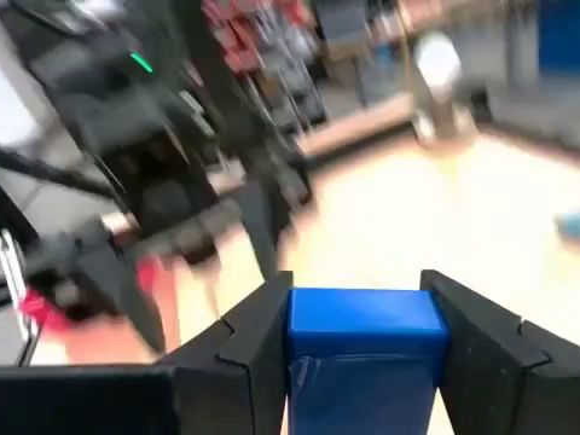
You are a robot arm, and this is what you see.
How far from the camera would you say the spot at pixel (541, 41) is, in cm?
272.0 centimetres

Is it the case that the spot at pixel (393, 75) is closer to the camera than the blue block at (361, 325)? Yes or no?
no

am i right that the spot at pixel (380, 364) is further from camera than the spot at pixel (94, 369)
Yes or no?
yes

